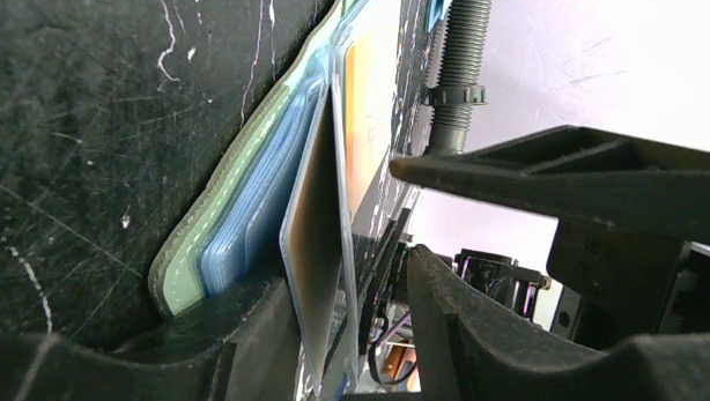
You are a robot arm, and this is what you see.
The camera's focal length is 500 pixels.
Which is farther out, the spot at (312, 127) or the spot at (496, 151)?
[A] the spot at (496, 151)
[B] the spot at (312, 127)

A

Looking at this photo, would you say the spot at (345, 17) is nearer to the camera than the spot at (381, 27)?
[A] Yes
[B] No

A

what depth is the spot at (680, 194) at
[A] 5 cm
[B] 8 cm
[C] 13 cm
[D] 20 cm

C

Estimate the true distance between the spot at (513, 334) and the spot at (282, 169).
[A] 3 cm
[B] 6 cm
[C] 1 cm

B

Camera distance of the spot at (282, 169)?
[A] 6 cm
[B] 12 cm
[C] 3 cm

B

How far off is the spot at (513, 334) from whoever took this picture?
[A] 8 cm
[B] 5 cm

A

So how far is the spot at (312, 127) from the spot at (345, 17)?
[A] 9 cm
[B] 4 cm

B

